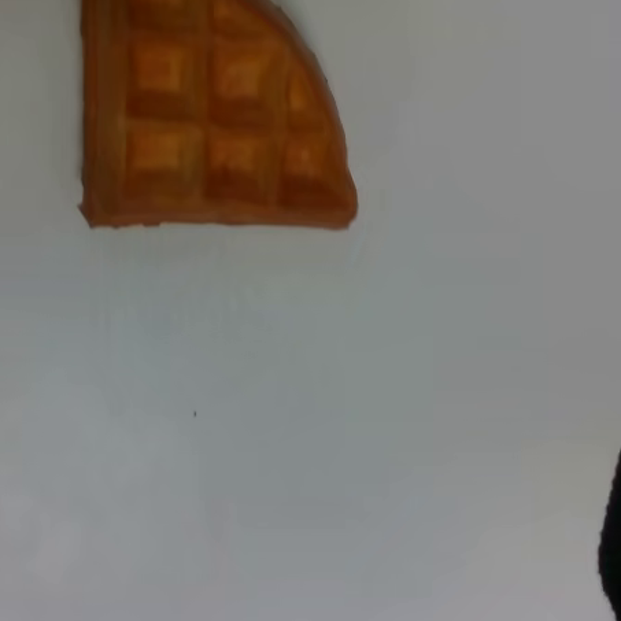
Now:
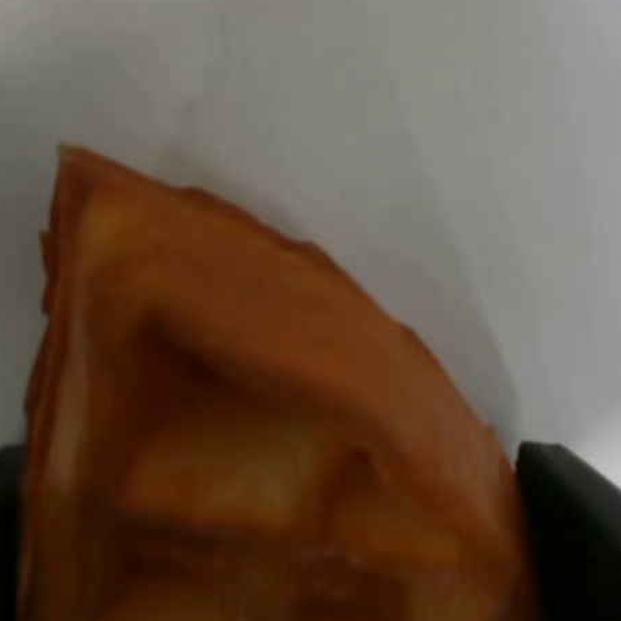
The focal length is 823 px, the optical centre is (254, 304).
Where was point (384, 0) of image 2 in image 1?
out of view
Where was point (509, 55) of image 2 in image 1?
out of view
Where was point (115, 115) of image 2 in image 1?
out of view
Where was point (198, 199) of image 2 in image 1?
out of view
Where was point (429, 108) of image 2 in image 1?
out of view
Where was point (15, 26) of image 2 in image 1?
out of view
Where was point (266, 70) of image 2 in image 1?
out of view
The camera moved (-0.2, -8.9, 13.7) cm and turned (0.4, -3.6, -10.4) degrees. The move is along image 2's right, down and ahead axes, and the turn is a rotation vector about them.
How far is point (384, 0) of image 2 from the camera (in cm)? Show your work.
Match in image 1: out of view, so can't triangulate
Depth by eye ≈ 10.7 cm
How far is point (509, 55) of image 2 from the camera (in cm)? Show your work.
Match in image 1: out of view, so can't triangulate
Depth by eye ≈ 11.1 cm
